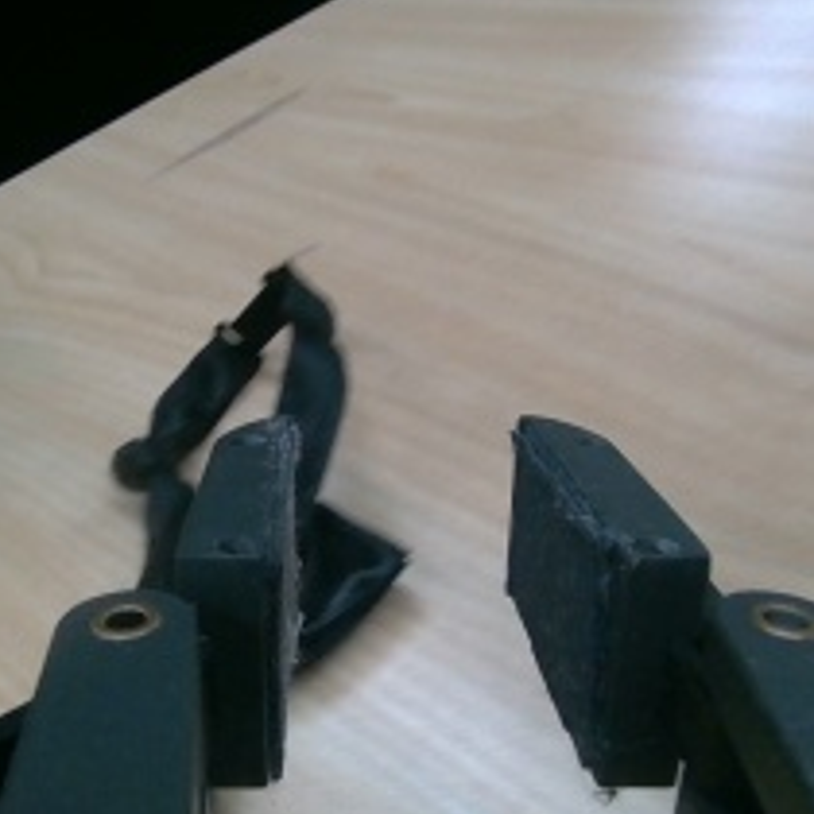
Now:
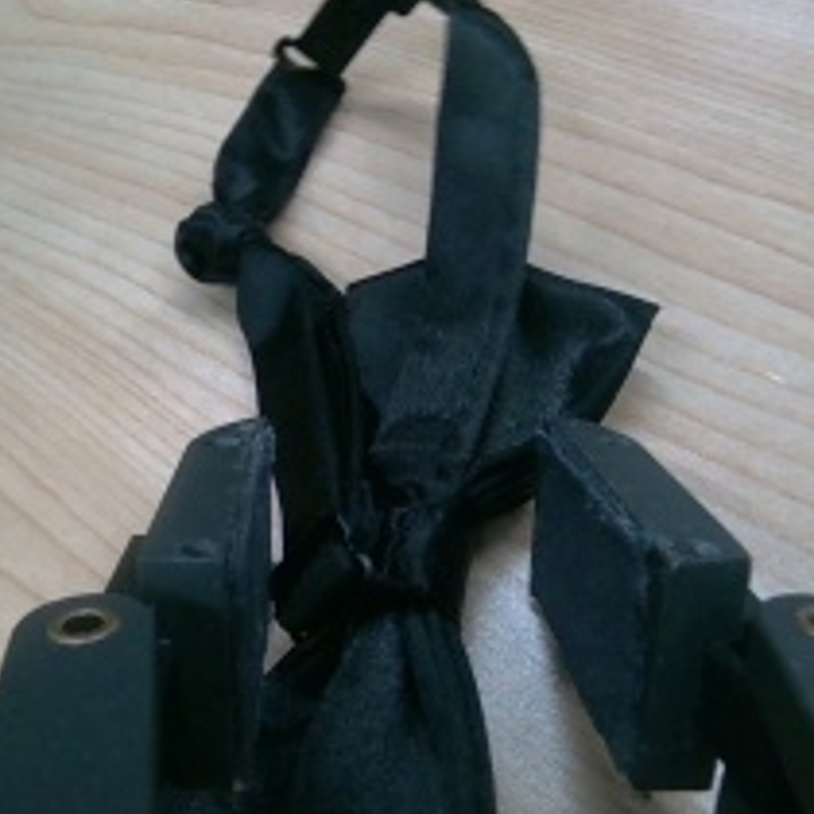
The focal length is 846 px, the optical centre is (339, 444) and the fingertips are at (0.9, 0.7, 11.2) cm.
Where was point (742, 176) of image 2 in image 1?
[490, 436]
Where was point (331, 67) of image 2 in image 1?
[253, 346]
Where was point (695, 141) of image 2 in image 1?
[464, 409]
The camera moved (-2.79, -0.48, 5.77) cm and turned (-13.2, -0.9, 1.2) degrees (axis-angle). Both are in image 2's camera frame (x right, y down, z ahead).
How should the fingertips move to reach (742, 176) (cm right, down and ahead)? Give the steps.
Match in image 1: (490, 436)
Lens distortion: small
Without the rotation = (490, 436) rotated by (13.2, 0.9, -1.2) degrees = (506, 233)
Disparity in x = 506 − 742 = -236 px
Pixels from centre = 506 − 339 = 167 px
Depth = (focal length × move right − pixels from centre × move ahead) ÷ disparity = (846 × (-2.79) − 167 × 5.77) ÷ (-236) = (-2360.34 − 963.59) ÷ (-236) = -3323.93 ÷ (-236) = 14.1 cm
Right of the camera = (x − centre x) × depth ÷ focal length = (742 − 339) × 14.1 ÷ 846 = 6.7 cm
Down from the camera = (y − centre y) × depth ÷ focal length = (176 − 444) × 14.1 ÷ 846 = -4.5 cm
Offset = (right, down, depth) − fingertips = (6.7, -4.5, 14.1) − (0.9, 0.7, 11.2) = (5.8, -5.2, 2.9) cm
Is that point where the fingertips would close? no
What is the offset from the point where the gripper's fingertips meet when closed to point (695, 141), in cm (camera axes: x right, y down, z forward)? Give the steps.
Match in image 1: (464, 409)
Lens distortion: small
Without the rotation = (464, 409) rotated by (13.2, 0.9, -1.2) degrees = (480, 205)
Disparity in x = 480 − 695 = -215 px
Pixels from centre = 480 − 339 = 141 px
Depth = (focal length × move right − pixels from centre × move ahead) ÷ disparity = (846 × (-2.79) − 141 × 5.77) ÷ (-215) = (-2360.34 − 813.57) ÷ (-215) = -3173.91 ÷ (-215) = 14.8 cm
Right of the camera = (x − centre x) × depth ÷ focal length = (695 − 339) × 14.8 ÷ 846 = 6.2 cm
Down from the camera = (y − centre y) × depth ÷ focal length = (141 − 444) × 14.8 ÷ 846 = -5.3 cm
Offset = (right, down, depth) − fingertips = (6.2, -5.3, 14.8) − (0.9, 0.7, 11.2) = (5.3, -6.0, 3.6) cm
Is that point where the fingertips would close? no
